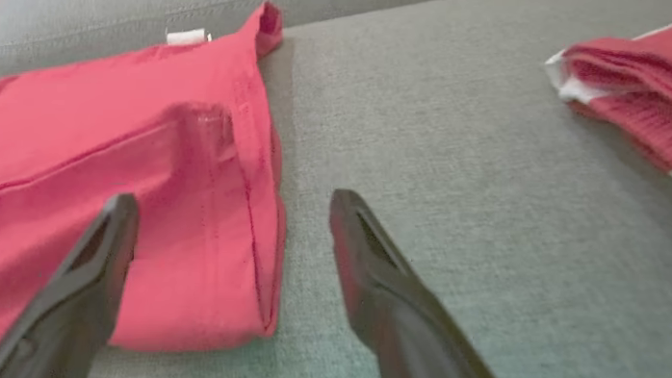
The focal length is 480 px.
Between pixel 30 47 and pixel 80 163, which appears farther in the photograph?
pixel 30 47

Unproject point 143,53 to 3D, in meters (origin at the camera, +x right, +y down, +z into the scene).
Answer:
(-0.124, -0.089, 0.290)

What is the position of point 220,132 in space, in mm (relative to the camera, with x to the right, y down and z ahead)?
(-42, -21, 170)

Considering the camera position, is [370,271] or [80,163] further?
[80,163]

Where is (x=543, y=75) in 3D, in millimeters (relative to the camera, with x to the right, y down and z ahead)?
(92, -52, 238)

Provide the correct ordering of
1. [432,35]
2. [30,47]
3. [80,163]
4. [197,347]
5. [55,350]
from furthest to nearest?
[30,47] > [432,35] > [80,163] > [197,347] > [55,350]

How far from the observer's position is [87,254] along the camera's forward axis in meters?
0.083

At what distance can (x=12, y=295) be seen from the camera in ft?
0.453

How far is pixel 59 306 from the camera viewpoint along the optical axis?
7.0 cm

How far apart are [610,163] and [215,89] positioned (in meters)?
0.166

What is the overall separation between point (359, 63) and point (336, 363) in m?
0.165

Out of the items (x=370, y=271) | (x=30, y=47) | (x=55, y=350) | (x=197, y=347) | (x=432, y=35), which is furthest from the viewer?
(x=30, y=47)

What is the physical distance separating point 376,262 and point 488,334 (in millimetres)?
74

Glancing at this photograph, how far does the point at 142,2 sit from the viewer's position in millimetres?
416

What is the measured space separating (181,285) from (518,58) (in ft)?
0.642

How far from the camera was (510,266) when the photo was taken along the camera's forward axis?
16.5cm

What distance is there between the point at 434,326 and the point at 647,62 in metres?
0.139

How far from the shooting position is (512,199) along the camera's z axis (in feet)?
0.603

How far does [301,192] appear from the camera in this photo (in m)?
0.186

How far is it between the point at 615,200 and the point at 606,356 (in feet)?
0.196

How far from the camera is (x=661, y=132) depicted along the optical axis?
16.9 cm

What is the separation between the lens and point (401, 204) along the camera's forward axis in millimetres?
182

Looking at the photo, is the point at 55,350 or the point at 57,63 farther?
the point at 57,63
